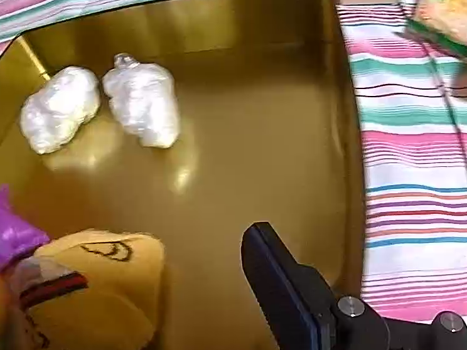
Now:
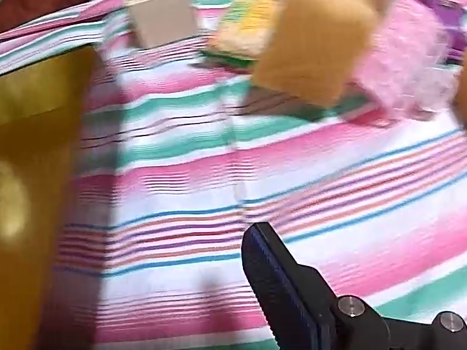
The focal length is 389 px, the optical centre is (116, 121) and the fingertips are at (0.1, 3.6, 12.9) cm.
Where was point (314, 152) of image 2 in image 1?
out of view
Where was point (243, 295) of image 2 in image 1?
out of view
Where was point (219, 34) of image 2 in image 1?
[425, 9]
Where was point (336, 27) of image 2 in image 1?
out of view
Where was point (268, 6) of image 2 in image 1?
out of view
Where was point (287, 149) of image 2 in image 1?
out of view
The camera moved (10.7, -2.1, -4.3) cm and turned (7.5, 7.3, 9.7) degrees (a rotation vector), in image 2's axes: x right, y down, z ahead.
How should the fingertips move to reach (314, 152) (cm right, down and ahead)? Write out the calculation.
Same point in image 1: out of view, so can't triangulate
Depth ~ 20.3 cm
Right of the camera ~ 11.4 cm
Down from the camera ~ 1.8 cm
Offset = (right, down, depth) - fingertips = (11.4, 1.8, 20.3) - (0.1, 3.6, 12.9) = (11.3, -1.8, 7.4) cm
Between the fingers? no
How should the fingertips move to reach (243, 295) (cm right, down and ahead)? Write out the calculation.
Same point in image 1: out of view, so can't triangulate
Depth ~ 16.2 cm
Right of the camera ~ 5.9 cm
Down from the camera ~ 8.2 cm
Offset = (right, down, depth) - fingertips = (5.9, 8.2, 16.2) - (0.1, 3.6, 12.9) = (5.8, 4.6, 3.3) cm
Between the fingers? no
